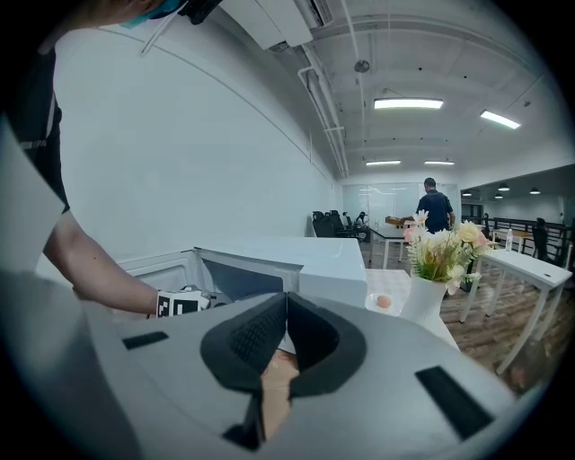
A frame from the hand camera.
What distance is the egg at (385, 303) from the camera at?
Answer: 0.39m.
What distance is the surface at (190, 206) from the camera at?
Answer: 0.65m.
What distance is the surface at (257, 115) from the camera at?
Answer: 1.07m.
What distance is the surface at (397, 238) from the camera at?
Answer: 1.62m.
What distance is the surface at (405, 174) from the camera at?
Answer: 3.66m.
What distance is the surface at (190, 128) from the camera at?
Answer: 0.58m.
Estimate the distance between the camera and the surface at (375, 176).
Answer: 4.23m.
